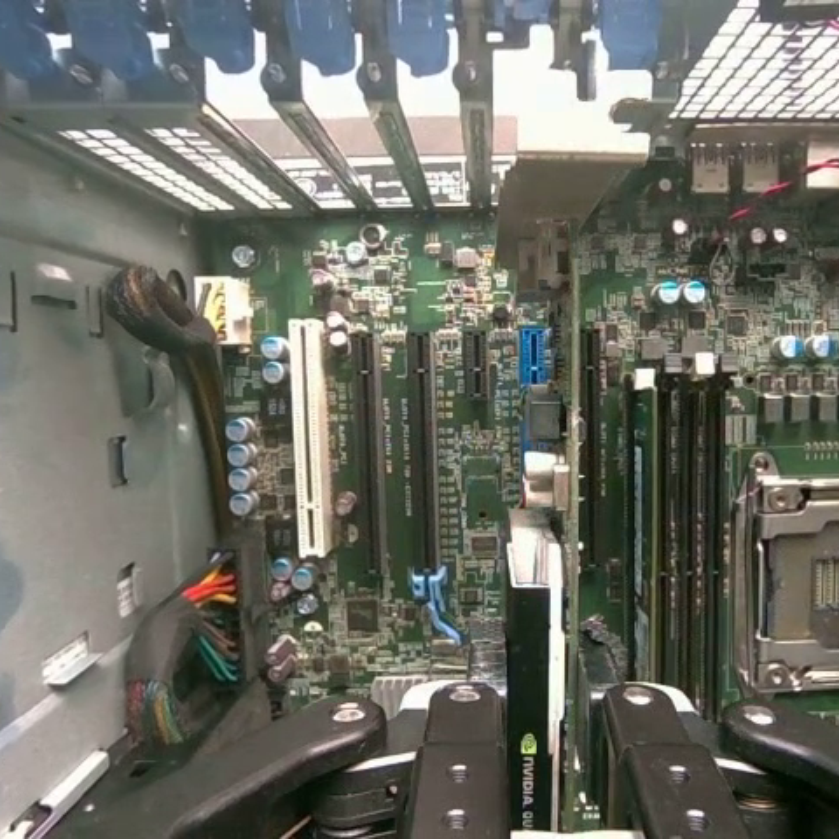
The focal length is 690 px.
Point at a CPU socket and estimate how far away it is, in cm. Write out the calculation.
Position in the image: (832, 549)
Edges: (832, 479), (832, 689)
Span in the image = 689 − 479 = 210 px
Actual span ≈ 8.3 cm
Depth = focal length × actual span ÷ span in the image = 690 × 8.3 ÷ 210 = 27.3 cm
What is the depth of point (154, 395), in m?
0.220
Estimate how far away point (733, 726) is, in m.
0.096
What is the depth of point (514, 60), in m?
0.145
